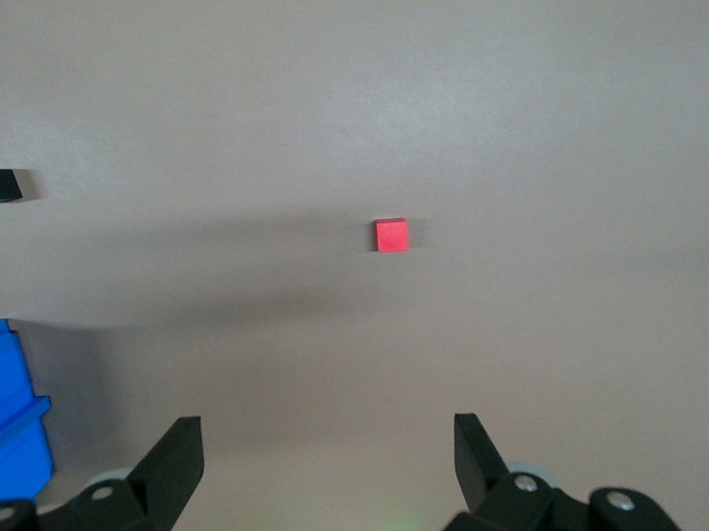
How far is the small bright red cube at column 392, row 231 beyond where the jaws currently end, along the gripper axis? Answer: 0.351 m
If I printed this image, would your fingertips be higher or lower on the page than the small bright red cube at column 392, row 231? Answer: Lower
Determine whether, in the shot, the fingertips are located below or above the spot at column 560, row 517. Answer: Above
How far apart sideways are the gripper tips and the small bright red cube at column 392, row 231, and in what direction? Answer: Right 0.056 m
